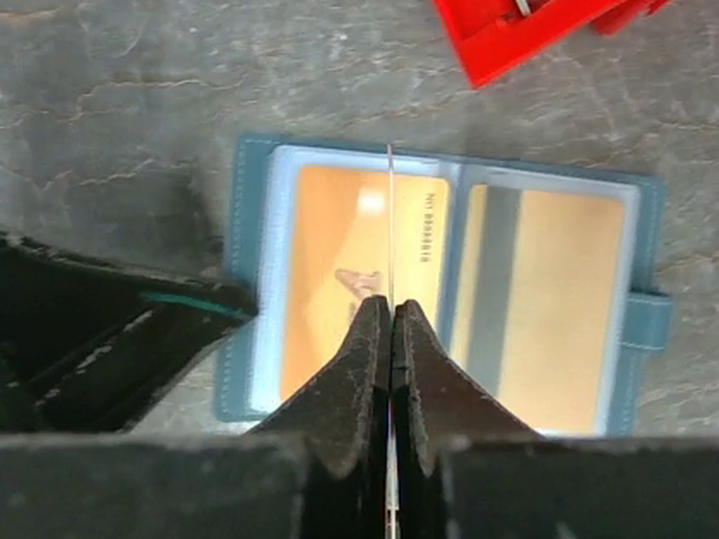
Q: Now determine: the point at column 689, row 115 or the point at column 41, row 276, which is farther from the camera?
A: the point at column 689, row 115
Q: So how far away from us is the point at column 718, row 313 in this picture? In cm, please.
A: 24.7 centimeters
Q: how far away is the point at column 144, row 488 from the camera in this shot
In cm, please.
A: 3.4 centimeters
